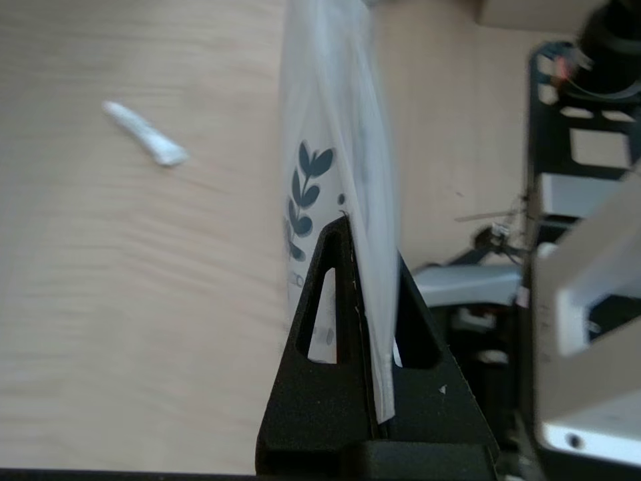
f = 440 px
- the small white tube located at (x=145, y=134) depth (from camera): 31.0 cm
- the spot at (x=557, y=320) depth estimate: 38.9 cm
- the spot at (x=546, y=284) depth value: 42.3 cm
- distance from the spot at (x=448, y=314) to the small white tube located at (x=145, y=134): 66.3 cm
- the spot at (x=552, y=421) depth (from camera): 37.2 cm
